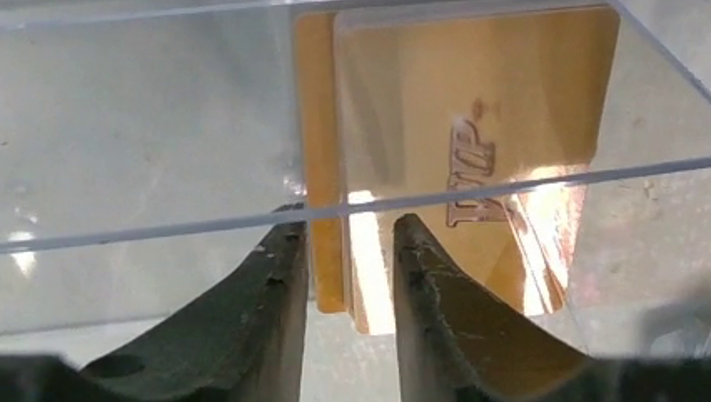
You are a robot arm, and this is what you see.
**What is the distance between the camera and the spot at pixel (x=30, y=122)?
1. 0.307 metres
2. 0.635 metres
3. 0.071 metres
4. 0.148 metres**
4. 0.148 metres

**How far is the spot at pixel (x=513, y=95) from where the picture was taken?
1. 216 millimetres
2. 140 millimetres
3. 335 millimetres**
2. 140 millimetres

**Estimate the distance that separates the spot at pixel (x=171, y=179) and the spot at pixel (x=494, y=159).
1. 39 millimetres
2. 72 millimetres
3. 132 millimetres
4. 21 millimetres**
2. 72 millimetres

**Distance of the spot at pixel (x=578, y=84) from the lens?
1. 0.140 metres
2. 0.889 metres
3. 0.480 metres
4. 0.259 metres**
1. 0.140 metres

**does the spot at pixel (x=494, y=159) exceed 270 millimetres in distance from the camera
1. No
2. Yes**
1. No

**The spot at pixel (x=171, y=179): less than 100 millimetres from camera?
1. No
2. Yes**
1. No

